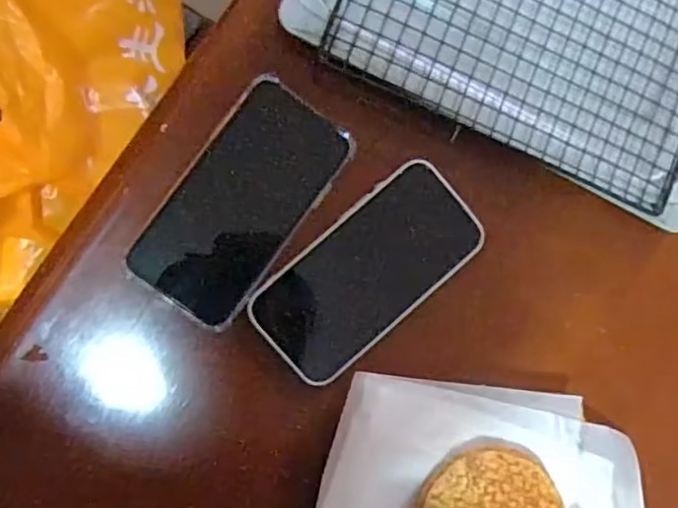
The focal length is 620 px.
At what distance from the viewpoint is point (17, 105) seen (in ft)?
1.268

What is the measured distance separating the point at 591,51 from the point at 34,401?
420 mm

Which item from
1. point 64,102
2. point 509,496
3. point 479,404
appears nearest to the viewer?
point 509,496

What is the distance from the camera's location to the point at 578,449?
1.260 ft

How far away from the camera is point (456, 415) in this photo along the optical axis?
0.375 m

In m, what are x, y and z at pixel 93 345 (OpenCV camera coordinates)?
(-0.153, 0.057, 0.387)

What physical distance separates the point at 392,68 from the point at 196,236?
0.535ft

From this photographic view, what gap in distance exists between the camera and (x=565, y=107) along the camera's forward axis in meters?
0.406

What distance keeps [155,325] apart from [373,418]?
14.8 cm

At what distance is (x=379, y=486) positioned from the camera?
1.197ft

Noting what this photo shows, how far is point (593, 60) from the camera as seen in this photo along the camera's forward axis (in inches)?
16.14

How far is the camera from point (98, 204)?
39.6 cm

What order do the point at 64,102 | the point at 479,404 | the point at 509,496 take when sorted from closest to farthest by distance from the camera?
the point at 509,496 → the point at 479,404 → the point at 64,102

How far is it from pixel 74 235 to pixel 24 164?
5.2 cm

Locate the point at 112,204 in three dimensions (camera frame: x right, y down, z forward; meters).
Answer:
(-0.143, -0.031, 0.394)

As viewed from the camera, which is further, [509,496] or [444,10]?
[444,10]

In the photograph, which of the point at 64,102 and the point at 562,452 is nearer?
the point at 562,452

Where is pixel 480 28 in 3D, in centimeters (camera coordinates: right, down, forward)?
(9.1, -14.5, 40.0)

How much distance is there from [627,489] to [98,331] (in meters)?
0.350

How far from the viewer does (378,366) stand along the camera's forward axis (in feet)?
1.330

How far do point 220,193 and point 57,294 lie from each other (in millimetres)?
118

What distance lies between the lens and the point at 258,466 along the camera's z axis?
39.4 centimetres
